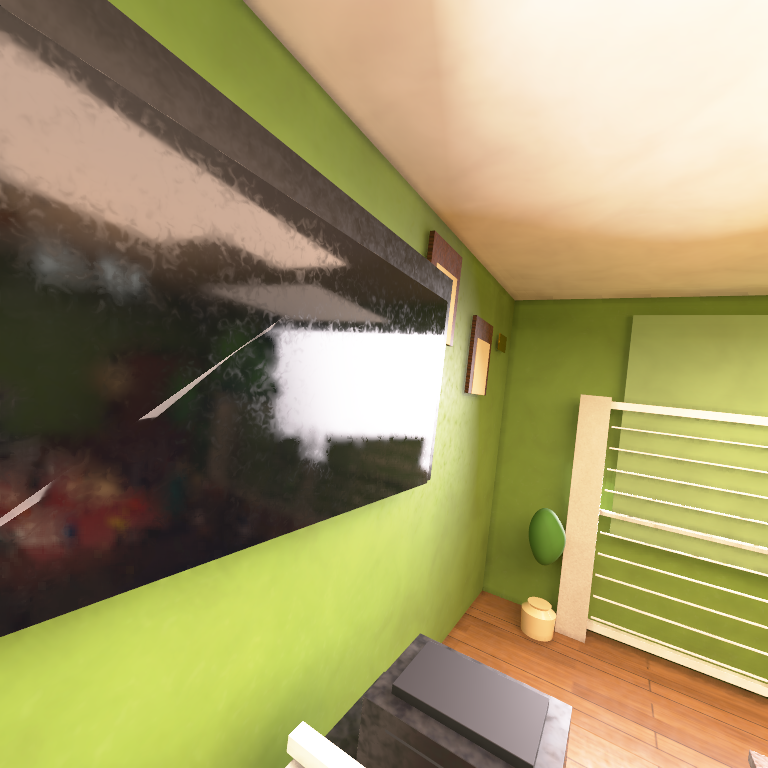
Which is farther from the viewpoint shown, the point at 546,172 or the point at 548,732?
the point at 546,172

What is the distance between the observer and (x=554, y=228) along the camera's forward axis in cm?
211.9

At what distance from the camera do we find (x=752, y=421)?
2.664 m

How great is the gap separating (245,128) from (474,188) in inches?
46.99

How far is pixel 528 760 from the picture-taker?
0.948 meters

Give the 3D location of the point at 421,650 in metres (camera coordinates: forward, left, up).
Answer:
(1.305, -0.127, -0.905)

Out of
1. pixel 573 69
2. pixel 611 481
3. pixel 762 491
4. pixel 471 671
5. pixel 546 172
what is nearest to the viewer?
pixel 573 69

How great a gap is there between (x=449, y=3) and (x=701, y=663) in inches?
157.44

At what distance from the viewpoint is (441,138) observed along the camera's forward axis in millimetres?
1480

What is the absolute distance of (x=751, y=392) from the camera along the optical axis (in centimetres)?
269.9

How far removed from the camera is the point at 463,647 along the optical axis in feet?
9.221

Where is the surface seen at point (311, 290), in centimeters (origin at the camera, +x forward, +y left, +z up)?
(115.2, 21.7, 28.0)

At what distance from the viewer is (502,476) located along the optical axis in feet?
11.989

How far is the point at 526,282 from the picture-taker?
10.235 ft

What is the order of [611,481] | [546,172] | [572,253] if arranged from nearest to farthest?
[546,172] < [572,253] < [611,481]

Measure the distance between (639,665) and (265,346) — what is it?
358.6cm

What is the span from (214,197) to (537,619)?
11.356 ft

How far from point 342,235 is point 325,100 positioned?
49.3 centimetres

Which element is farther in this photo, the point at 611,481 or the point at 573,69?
the point at 611,481

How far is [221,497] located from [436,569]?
2.065 m

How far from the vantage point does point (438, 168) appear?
1680 millimetres

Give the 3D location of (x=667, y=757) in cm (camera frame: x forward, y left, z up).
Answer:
(209.0, -154.1, -203.0)
